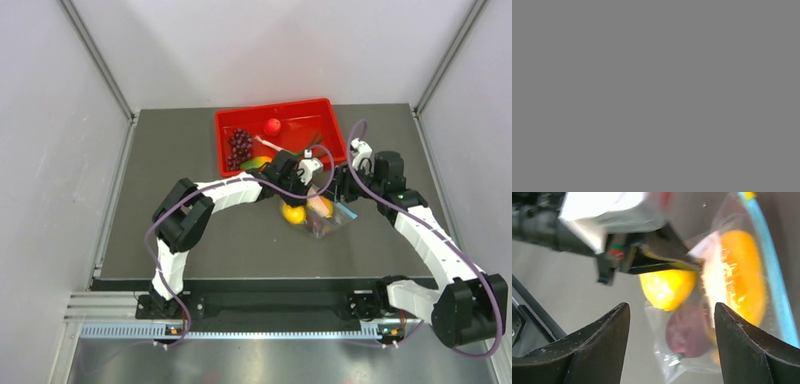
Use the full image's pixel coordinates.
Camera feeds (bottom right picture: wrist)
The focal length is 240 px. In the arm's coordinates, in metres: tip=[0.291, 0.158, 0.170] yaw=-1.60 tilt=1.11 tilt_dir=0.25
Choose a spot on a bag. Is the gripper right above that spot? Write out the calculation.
Bag: pixel (745, 279)
Spot straight below the gripper: (735, 312)
Gap right in the picture: about 0.023 m
Gap up in the picture: about 0.031 m
Picture right, in the arm's axes = (cos(yaw), sin(yaw)) = (cos(-1.60), sin(-1.60)) = (-0.029, -1.000)
Picture up, in the arm's axes = (-sin(yaw), cos(yaw)) = (1.000, -0.029)
Move = gap right * picture right + gap up * picture up = 0.023 * (-0.029, -1.000) + 0.031 * (1.000, -0.029) = (0.030, -0.024) m
Target = tip + move = (0.291, 0.158) + (0.030, -0.024) = (0.321, 0.134) m
Distance to move = sqrt(0.030^2 + (-0.024)^2) = 0.038 m
Lined up (within 0.02 m)? 0.038 >= 0.02, so no
